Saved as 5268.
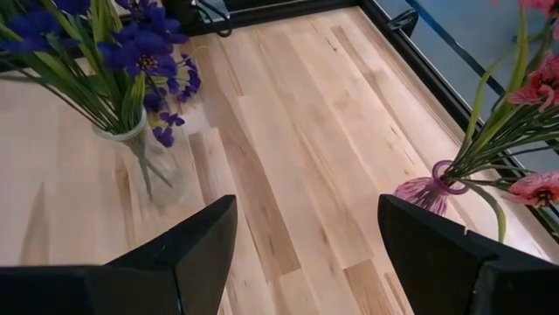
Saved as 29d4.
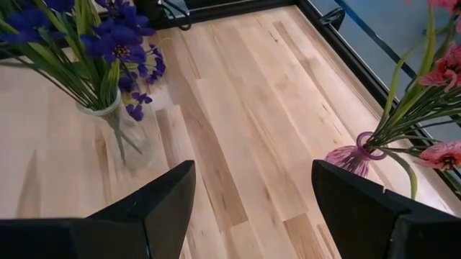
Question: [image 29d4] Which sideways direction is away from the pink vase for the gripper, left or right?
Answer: left

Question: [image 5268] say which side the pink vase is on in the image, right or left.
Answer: right

